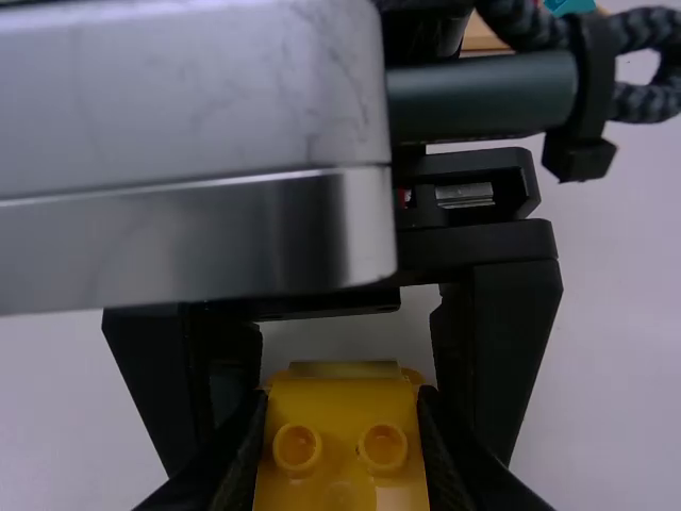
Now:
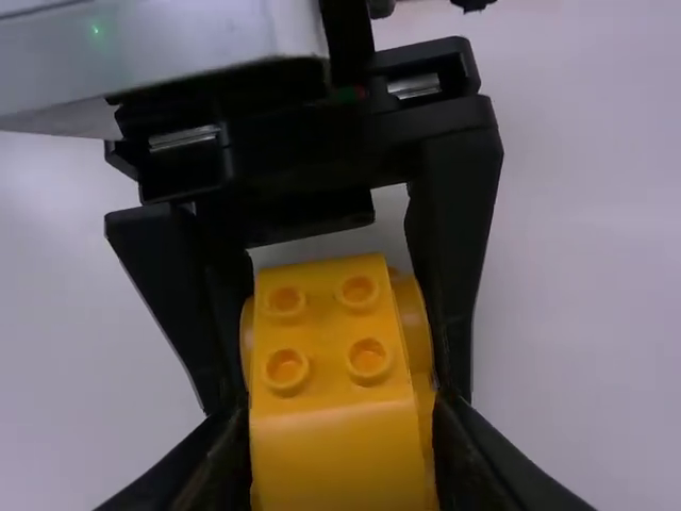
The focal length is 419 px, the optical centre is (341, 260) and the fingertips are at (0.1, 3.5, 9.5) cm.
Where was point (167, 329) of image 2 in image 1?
[148, 424]
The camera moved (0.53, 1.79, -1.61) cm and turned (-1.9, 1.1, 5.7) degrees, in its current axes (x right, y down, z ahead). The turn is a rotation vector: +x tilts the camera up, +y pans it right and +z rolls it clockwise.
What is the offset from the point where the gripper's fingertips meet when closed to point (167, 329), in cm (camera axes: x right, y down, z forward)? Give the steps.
In image 1: (148, 424)
Lens distortion: small
Without the rotation = (148, 424) rotated by (1.9, -1.1, -5.7) degrees = (157, 428)
Shift in y = 428 - 329 = 99 px
Pixels from centre = 428 - 260 = 168 px
Depth = (focal length · move down - pixels from centre · move ahead) / shift = (419 · 1.79 - 168 · (-1.61)) / 99 = (750.01 - (-270.48)) / 99 = 1020.49 / 99 = 10.3 cm
Right of the camera = (x - centre x) · depth / focal length = (167 - 341) · 10.3 / 419 = -4.3 cm
Down from the camera = (y - centre y) · depth / focal length = (329 - 260) · 10.3 / 419 = 1.7 cm
Offset = (right, down, depth) - fingertips = (-4.3, 1.7, 10.3) - (0.1, 3.5, 9.5) = (-4.4, -1.8, 0.8) cm
Would closing now pinch that exact spot? maybe
